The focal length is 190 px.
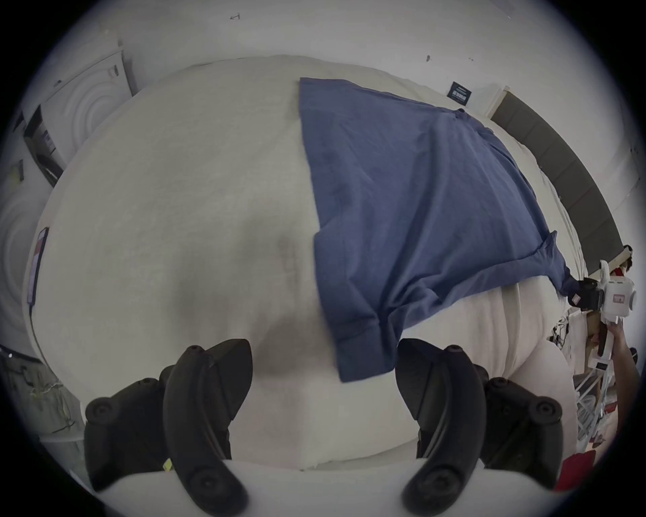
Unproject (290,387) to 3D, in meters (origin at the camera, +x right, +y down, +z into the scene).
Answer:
(-0.022, 0.084, 0.107)

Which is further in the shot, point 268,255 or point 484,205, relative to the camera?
point 484,205

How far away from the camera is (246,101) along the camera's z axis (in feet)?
0.746

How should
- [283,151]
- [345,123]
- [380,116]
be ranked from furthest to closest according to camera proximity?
[380,116] → [345,123] → [283,151]

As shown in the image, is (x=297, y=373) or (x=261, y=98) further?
(x=261, y=98)

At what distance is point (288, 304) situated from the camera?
0.412 ft

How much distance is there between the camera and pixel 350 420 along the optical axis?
10.3cm

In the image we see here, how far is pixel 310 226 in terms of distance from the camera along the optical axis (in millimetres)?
149

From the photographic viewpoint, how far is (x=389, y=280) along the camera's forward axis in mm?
145

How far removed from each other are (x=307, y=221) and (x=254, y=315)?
0.267 ft

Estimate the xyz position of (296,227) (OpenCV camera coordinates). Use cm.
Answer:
(-2.1, -2.5, 14.7)

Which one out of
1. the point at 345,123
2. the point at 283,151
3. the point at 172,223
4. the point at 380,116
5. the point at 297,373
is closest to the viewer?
the point at 297,373

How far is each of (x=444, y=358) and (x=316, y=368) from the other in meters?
0.081

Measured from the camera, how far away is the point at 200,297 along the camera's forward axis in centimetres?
11.7

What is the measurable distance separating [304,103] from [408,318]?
32.4cm

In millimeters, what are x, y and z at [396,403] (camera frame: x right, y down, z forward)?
(55, 109, 111)

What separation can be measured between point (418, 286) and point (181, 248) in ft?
0.637

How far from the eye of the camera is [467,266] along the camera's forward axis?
160 millimetres

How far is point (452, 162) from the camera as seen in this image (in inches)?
8.89

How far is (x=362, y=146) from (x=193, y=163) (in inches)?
7.61

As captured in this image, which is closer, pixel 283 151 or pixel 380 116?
pixel 283 151

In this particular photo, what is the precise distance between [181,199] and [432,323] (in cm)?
24.7

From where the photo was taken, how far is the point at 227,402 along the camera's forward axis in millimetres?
66
